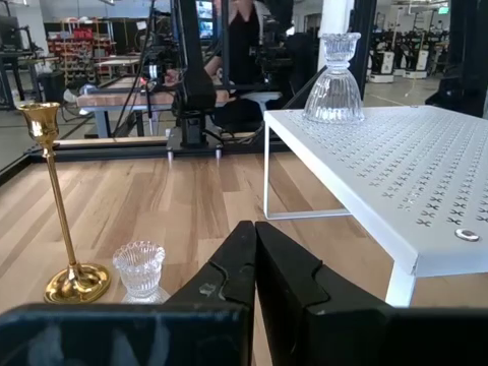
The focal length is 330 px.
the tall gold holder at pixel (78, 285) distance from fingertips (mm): 294
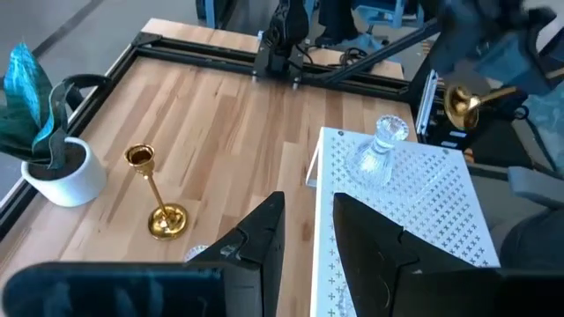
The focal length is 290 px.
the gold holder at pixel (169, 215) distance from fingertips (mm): 438
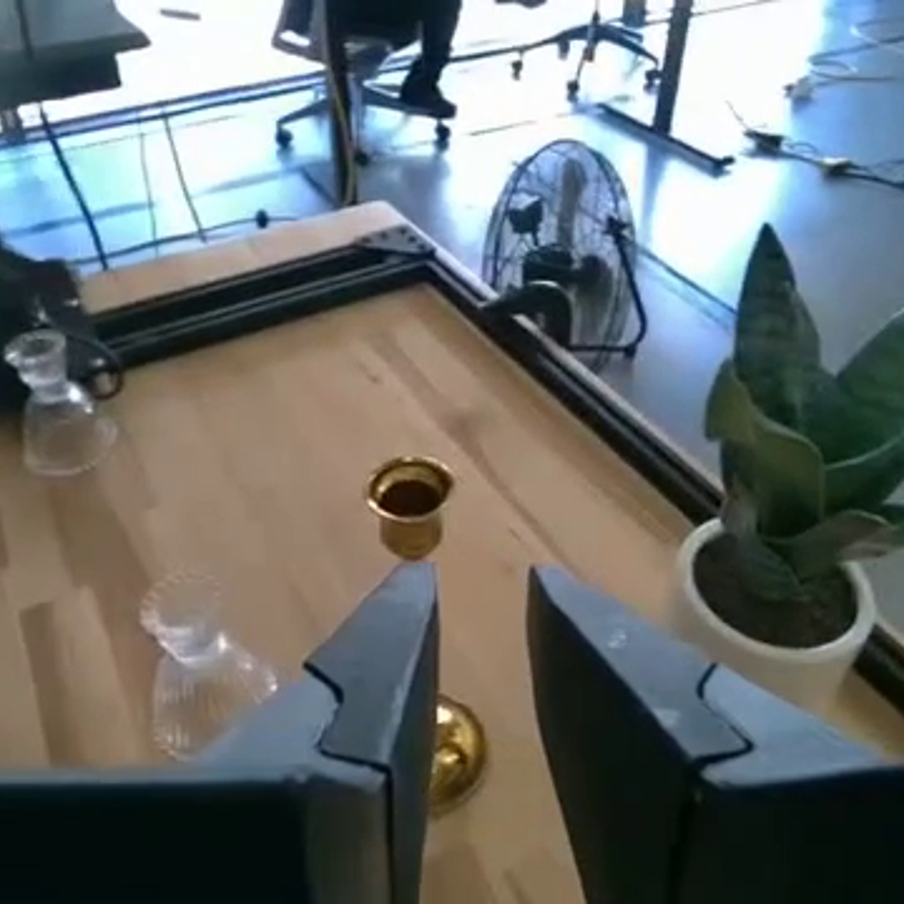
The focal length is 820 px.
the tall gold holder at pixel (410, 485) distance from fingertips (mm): 196
